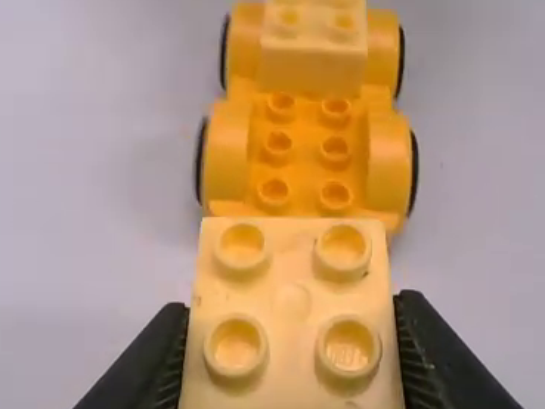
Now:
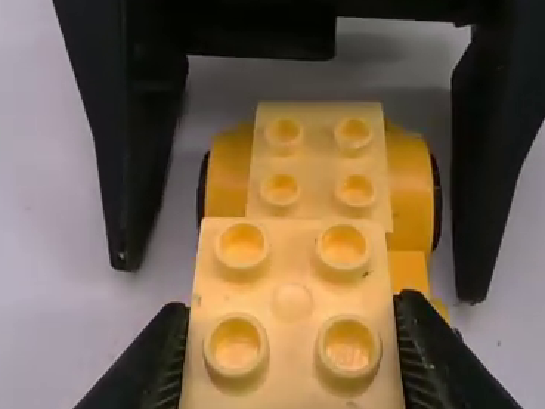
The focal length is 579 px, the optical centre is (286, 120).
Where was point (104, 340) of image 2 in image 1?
[135, 149]
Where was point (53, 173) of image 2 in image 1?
[92, 39]
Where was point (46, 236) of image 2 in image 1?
[87, 81]
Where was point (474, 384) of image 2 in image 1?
on the gripper
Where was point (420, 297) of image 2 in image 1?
on the gripper
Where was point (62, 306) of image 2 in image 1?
[102, 126]
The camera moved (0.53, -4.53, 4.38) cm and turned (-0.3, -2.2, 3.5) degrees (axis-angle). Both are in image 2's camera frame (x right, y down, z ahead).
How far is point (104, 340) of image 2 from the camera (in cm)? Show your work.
In image 1: (135, 149)
Lens distortion: small
Without the rotation = (135, 149) rotated by (0.3, 2.2, -3.5) degrees = (160, 154)
Parallax in y = 154 − 340 = -186 px
Pixels from centre = 154 − 120 = 34 px
Depth = (focal length × move down − pixels from centre × move ahead) / parallax = (579 × (-4.53) − 34 × 4.38) / (-186) = (-2622.87 − 148.92) / (-186) = -2771.79 / (-186) = 14.9 cm
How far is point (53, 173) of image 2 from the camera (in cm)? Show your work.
In image 1: (92, 39)
Lens distortion: small
Without the rotation = (92, 39) rotated by (0.3, 2.2, -3.5) degrees = (112, 48)
Parallax in y = 48 − 173 = -125 px
Pixels from centre = 48 − 120 = -72 px
Depth = (focal length × move down − pixels from centre × move ahead) / parallax = (579 × (-4.53) − (-72) × 4.38) / (-125) = (-2622.87 − (-315.36)) / (-125) = -2307.51 / (-125) = 18.5 cm
